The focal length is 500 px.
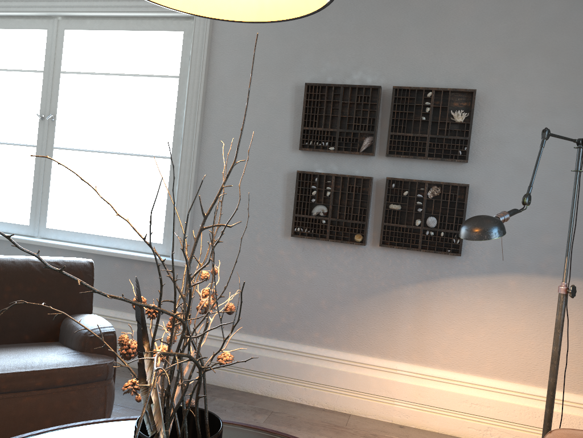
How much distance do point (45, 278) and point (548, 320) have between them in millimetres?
2763

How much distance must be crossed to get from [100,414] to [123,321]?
52.3 inches

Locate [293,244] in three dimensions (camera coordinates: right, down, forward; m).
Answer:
(0.01, 0.18, 3.21)

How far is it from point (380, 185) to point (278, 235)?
71cm

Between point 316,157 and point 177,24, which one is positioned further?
point 177,24

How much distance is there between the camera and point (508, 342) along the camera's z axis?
288cm

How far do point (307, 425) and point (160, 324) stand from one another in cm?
122

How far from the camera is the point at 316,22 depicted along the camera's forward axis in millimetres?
3180

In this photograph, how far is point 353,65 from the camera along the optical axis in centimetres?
312

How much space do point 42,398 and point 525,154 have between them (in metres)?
2.70

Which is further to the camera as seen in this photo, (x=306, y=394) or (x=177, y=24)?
(x=177, y=24)

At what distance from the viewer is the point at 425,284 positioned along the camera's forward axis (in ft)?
9.84

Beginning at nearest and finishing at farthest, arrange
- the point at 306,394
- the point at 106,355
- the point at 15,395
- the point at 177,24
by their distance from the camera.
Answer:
1. the point at 15,395
2. the point at 106,355
3. the point at 306,394
4. the point at 177,24

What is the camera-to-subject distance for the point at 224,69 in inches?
132

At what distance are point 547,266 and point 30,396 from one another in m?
2.65

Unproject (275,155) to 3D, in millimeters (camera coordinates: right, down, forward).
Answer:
(-101, -384, 3247)

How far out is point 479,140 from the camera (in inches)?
115

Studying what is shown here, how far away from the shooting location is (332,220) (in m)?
3.08

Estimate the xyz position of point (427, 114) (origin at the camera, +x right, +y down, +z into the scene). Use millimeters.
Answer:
(802, -594, 2982)

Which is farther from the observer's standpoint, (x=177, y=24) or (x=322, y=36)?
(x=177, y=24)

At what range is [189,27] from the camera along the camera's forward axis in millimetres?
3454

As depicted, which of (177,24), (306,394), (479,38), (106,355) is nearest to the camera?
(106,355)

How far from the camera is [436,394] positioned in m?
2.94
